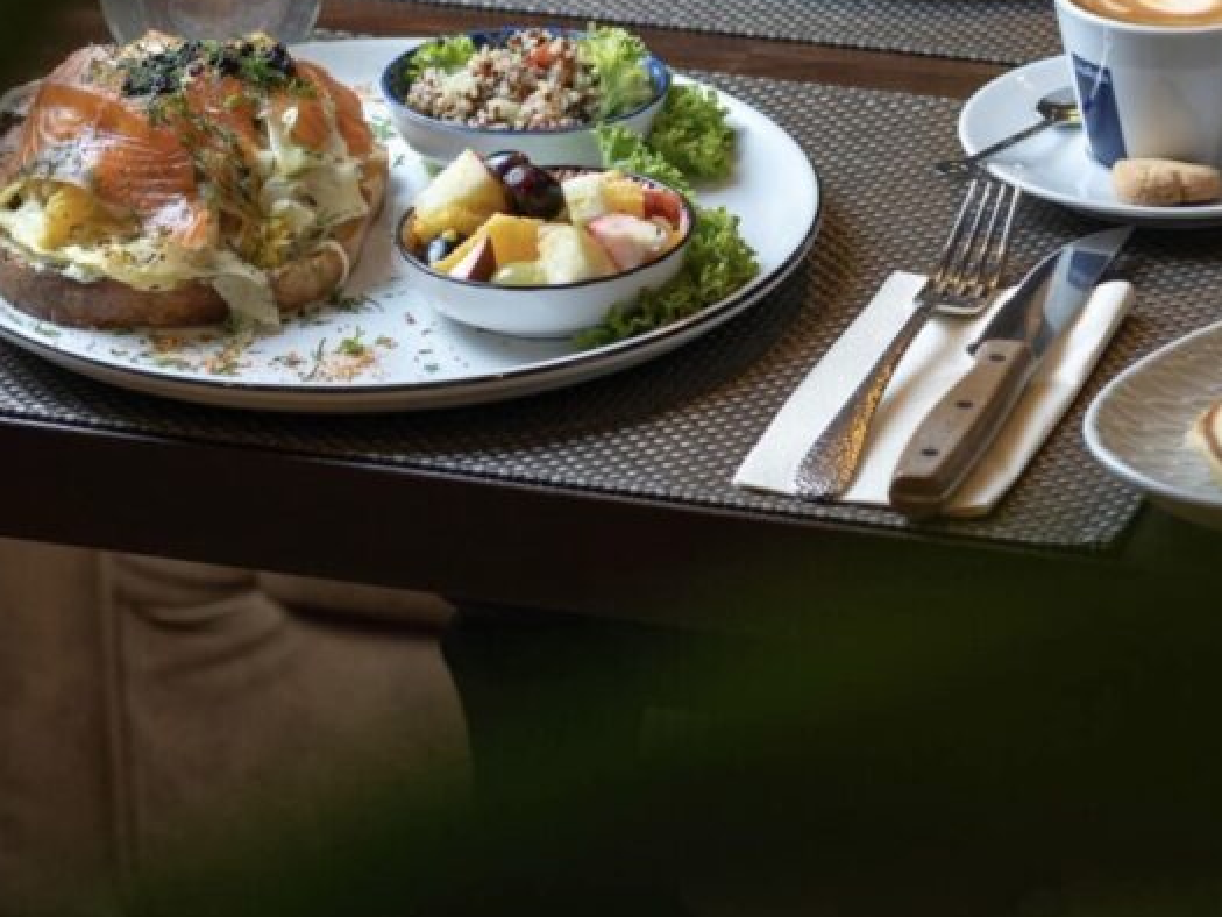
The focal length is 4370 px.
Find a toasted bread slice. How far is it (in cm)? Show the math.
Position in the image: (189, 296)
Endpoints: (10, 301), (357, 250)
Size in pixels = sqrt((357 - 10)^2 + (301 - 250)^2) = 351 px
Actual size ≈ 10.8 cm
Distance from the camera = focal length * actual size / size in pixels = 4370 * 10.8 / 351 = 134.5 cm
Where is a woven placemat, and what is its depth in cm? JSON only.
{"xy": [704, 378], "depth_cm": 133.2}
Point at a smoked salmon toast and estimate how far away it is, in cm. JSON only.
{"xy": [175, 189], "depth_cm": 134.7}
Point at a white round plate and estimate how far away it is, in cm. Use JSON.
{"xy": [378, 301], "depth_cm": 136.4}
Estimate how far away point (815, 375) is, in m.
1.323
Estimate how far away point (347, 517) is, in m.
1.286
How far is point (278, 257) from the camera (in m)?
1.350
